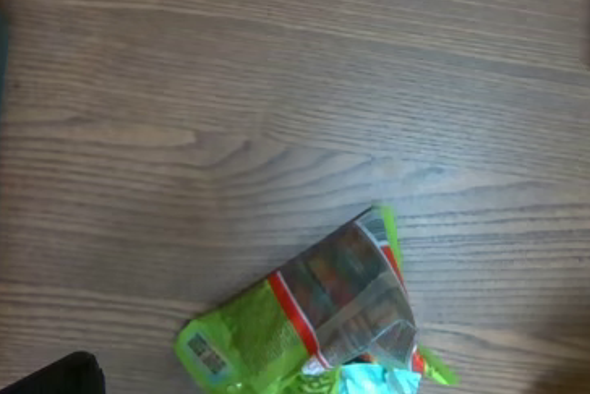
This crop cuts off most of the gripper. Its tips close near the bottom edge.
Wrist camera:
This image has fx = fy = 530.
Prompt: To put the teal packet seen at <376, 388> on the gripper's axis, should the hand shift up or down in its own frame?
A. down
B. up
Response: A.

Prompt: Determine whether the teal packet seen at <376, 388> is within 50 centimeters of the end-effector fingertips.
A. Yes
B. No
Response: A.

